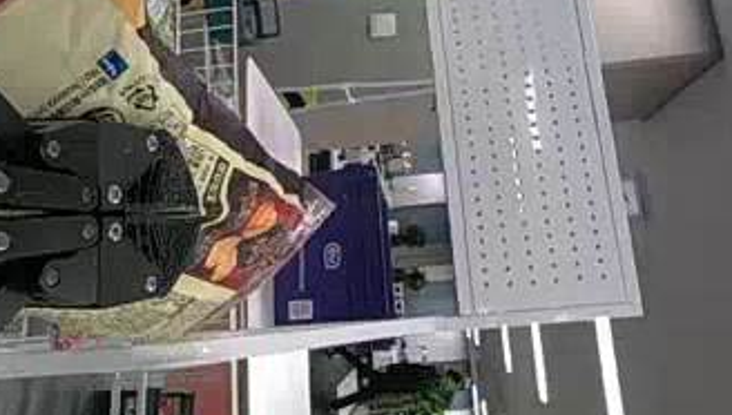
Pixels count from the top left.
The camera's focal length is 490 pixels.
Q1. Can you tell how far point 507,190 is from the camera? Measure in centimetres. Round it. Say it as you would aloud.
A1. Fifty-five centimetres.

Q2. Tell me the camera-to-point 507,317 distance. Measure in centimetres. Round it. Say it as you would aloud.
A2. Fifty-two centimetres.

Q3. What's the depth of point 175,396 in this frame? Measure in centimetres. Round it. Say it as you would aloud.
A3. One hundred eighty-three centimetres.

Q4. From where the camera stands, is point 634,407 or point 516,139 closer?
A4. Point 516,139.

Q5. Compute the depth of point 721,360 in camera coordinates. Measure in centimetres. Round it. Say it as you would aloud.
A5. Two hundred thirty-six centimetres.

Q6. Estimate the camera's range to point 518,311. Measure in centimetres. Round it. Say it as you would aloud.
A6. Fifty-two centimetres.

